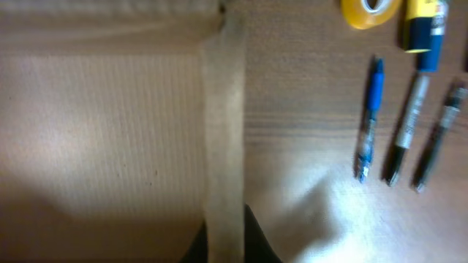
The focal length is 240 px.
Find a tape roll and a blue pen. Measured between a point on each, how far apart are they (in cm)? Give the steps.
Tape roll: pixel (364, 17), depth ~ 24.4 cm
Blue pen: pixel (376, 88), depth ~ 26.6 cm
Offset across the image ~ 7.5 cm
Depth offset = 26.6 - 24.4 = 2.2 cm
Distance = sqrt(offset across the image**2 + depth offset**2) = sqrt(7.5**2 + 2.2**2) = 7.8 cm
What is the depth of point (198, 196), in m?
0.270
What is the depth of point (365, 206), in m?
0.303
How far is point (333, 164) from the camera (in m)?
0.286
